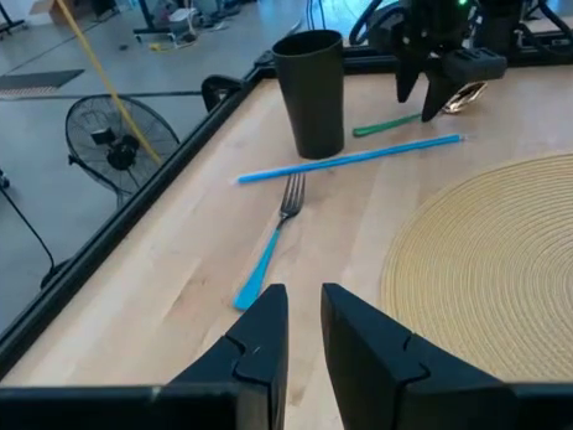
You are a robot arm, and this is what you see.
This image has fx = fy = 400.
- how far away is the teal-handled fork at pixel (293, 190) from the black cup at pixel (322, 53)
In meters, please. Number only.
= 0.145
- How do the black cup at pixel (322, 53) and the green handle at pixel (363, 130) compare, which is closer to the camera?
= black cup
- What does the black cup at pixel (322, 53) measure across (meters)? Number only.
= 0.064
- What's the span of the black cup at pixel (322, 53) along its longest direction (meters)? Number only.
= 0.141
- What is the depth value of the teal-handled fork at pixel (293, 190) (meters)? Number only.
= 0.456
